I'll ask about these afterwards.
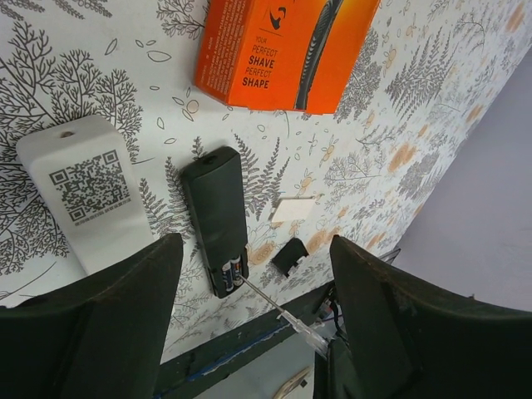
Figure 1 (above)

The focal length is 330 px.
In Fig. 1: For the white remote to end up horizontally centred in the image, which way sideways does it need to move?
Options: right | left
right

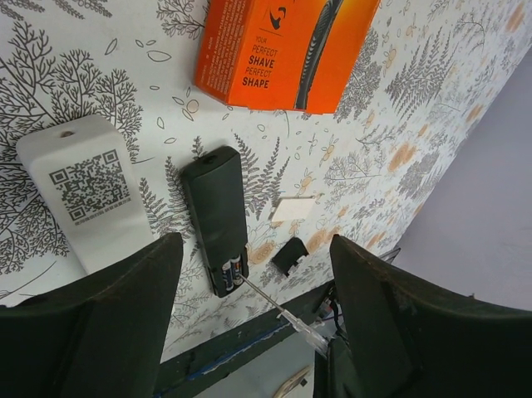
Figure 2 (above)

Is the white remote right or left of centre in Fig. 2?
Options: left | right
left

